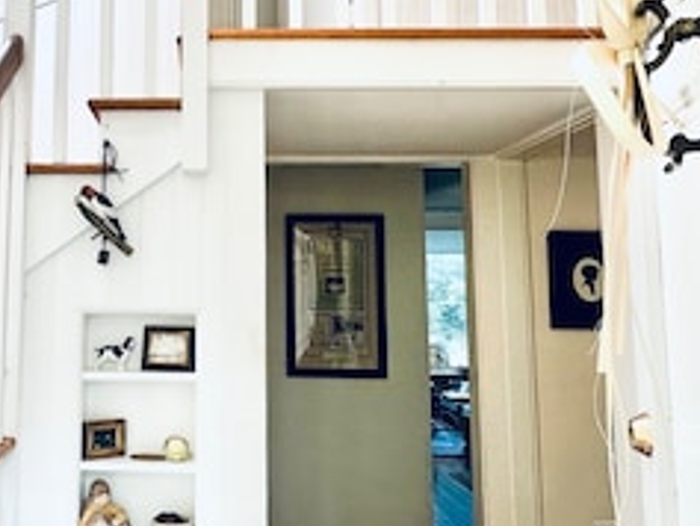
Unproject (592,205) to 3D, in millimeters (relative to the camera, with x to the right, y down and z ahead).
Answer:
(899, -240, 3425)

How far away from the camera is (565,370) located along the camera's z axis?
3.32 m

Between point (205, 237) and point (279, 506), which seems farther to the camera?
point (279, 506)

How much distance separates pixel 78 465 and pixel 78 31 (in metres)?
1.88

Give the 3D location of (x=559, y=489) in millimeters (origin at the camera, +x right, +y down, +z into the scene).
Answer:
(720, 820, 3277)

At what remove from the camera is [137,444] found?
206cm

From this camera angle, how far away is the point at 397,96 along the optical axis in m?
2.25

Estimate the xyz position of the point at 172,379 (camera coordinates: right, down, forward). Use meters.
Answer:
(-0.47, 0.30, 2.04)

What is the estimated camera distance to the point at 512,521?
3.25 metres

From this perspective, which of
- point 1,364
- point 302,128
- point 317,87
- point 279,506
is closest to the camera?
point 1,364

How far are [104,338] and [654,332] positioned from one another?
1.30 metres

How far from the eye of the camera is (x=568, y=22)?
319 centimetres

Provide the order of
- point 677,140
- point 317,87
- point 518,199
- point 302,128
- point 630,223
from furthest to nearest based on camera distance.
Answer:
point 518,199
point 302,128
point 317,87
point 630,223
point 677,140

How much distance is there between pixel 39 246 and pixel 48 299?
14cm

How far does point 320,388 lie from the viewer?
460 centimetres

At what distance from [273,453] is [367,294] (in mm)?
1028

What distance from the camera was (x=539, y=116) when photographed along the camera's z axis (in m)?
2.61

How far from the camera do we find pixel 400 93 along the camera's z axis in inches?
87.5

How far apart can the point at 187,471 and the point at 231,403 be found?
0.21 metres

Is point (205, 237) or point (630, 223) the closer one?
point (630, 223)

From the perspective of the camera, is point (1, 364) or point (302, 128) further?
point (302, 128)

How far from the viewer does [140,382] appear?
205 cm

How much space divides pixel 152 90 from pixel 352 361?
9.10ft
